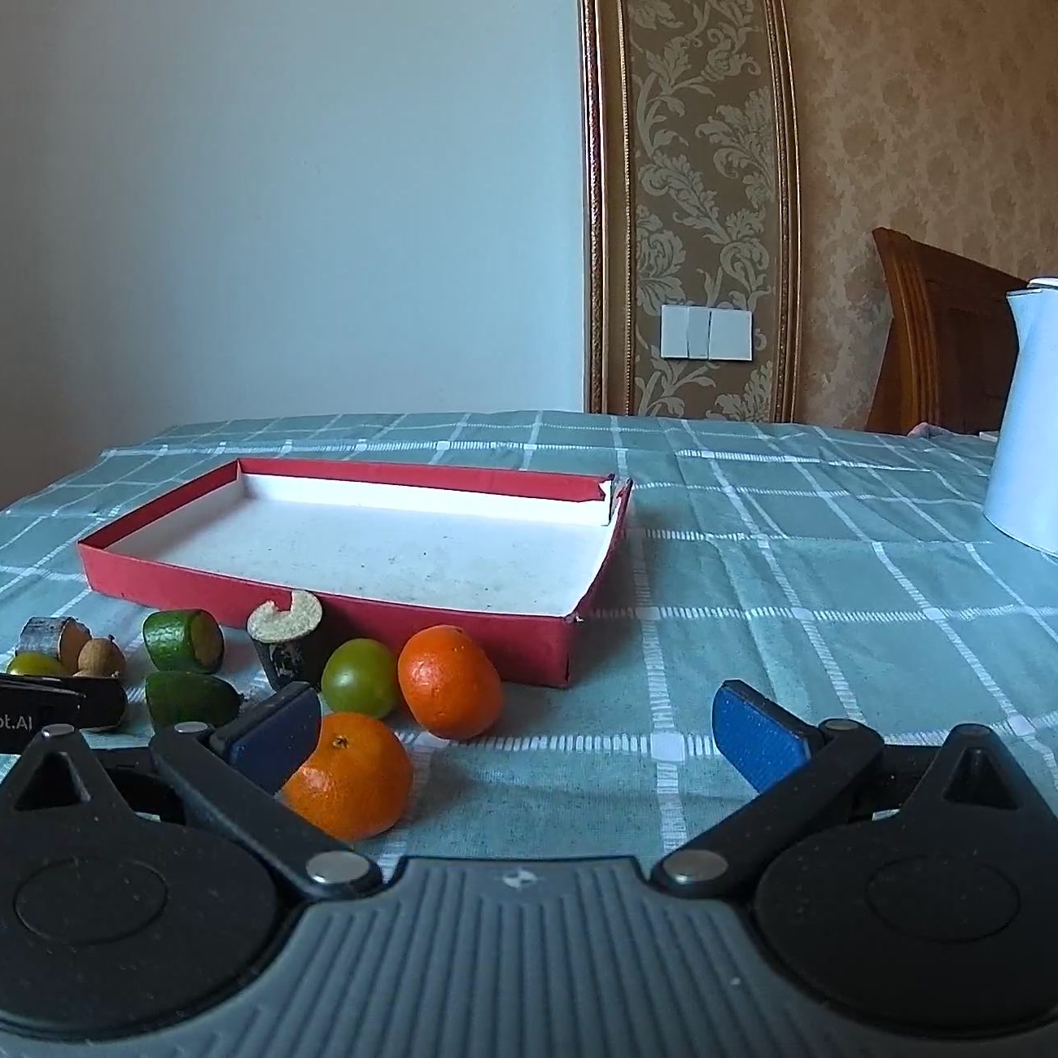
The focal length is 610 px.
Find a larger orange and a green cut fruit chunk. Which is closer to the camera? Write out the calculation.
Larger orange: pixel (449, 681), depth ≈ 21.1 cm
Green cut fruit chunk: pixel (182, 640), depth ≈ 24.7 cm
Depths: 21.1 < 24.7
Answer: larger orange
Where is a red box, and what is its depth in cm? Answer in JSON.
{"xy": [404, 548], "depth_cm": 38.8}
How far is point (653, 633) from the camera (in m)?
0.298
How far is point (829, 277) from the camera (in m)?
1.006
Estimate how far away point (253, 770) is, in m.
0.092
